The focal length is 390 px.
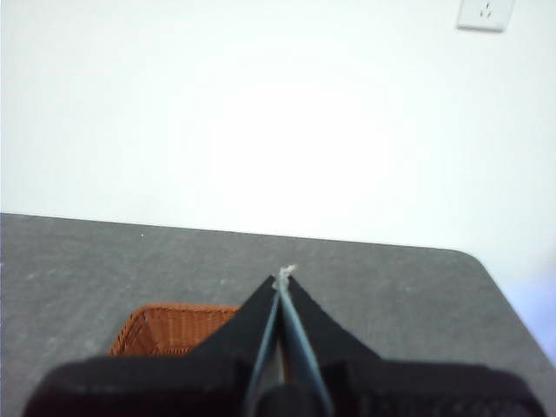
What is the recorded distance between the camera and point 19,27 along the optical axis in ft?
2.395

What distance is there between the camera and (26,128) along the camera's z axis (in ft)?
2.660

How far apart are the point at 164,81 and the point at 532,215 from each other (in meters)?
0.818

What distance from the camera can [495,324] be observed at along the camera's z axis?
0.673m

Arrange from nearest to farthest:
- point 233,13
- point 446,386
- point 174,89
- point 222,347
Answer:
point 446,386 → point 222,347 → point 233,13 → point 174,89

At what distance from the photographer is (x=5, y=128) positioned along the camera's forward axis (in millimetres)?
811

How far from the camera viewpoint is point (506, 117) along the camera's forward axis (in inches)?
30.12

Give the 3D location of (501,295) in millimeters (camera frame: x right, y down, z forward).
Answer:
(411, 168, 746)

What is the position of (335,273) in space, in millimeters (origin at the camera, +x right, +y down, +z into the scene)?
(100, 131, 773)

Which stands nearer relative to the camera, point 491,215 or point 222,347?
point 222,347

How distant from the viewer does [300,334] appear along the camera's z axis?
0.297 ft

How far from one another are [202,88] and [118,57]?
0.165 meters

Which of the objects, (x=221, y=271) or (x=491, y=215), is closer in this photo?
(x=221, y=271)

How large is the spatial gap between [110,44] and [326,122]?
0.434 meters

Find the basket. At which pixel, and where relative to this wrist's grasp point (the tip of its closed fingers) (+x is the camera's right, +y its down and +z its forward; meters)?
(168, 327), offset (-0.167, 0.148, 0.433)

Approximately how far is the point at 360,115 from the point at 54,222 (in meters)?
0.693

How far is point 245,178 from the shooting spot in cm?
84.0

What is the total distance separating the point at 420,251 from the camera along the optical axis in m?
0.872
